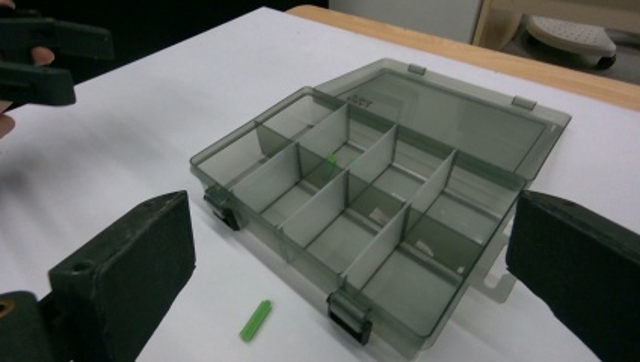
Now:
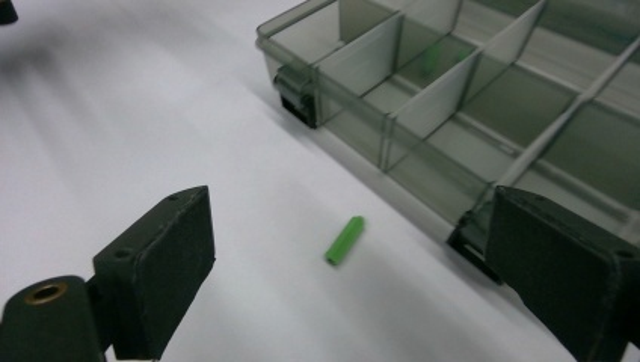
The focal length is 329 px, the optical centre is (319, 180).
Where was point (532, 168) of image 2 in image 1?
[397, 249]
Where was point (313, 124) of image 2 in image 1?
[236, 227]
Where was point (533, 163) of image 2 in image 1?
[398, 246]
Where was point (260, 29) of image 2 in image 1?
[192, 160]
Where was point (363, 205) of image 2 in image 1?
[271, 290]
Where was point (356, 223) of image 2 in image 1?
[264, 307]
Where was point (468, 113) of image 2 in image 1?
[355, 209]
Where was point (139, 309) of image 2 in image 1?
on the gripper
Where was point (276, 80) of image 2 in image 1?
[205, 198]
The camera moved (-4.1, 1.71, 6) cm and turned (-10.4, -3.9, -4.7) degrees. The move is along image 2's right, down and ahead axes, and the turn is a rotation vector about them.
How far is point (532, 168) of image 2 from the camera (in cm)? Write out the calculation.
In image 1: (397, 249)
Lens distortion: small
Corrected for the turn = (397, 249) rotated by (10.4, 3.9, 4.7) degrees = (416, 196)
Disparity in x = 416 - 532 = -116 px
Pixels from centre = 416 - 319 = 97 px
Depth = (focal length × move right - pixels from centre × move ahead) / disparity = (329 × (-4.1) - 97 × 6) / (-116) = (-1348.9 - 582) / (-116) = -1930.9 / (-116) = 16.6 cm
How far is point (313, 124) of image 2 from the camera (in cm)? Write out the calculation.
In image 1: (236, 227)
Lens distortion: small
Corrected for the turn = (236, 227) rotated by (10.4, 3.9, 4.7) degrees = (259, 161)
Disparity in x = 259 - 313 = -54 px
Pixels from centre = 259 - 319 = -60 px
Depth = (focal length × move right - pixels from centre × move ahead) / disparity = (329 × (-4.1) - (-60) × 6) / (-54) = (-1348.9 - (-360)) / (-54) = -988.9 / (-54) = 18.3 cm
